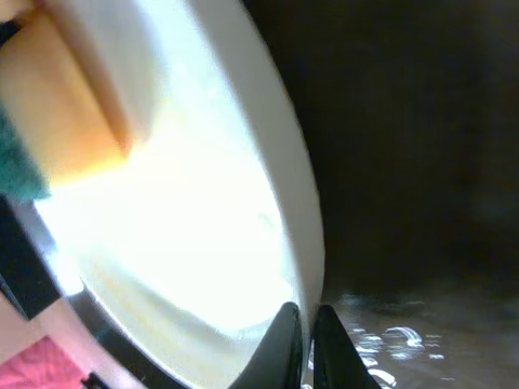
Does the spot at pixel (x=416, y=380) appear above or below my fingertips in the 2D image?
below
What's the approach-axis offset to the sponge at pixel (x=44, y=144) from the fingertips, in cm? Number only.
4.1
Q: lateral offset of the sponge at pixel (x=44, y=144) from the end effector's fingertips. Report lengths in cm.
left 8.9
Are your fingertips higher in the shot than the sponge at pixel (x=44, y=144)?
no
